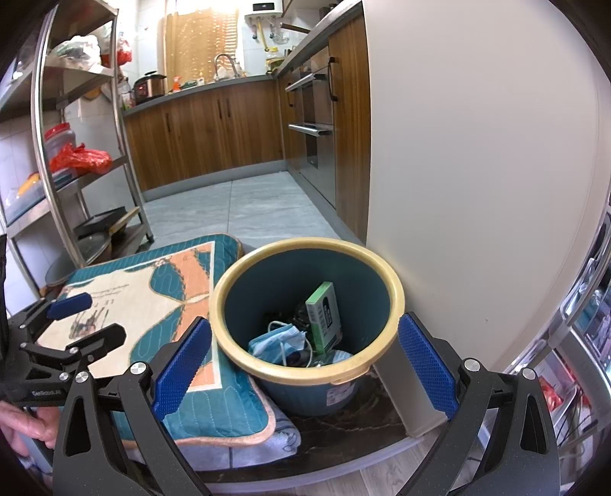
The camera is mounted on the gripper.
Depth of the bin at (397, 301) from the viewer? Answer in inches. 10.7 inches.
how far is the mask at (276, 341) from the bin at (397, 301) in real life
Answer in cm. 17.5 centimeters.
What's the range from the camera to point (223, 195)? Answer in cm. 142.5 centimeters.
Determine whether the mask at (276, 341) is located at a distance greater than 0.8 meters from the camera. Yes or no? No.
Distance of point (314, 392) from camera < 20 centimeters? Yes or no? No.
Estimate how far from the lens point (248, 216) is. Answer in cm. 112.5 centimeters.
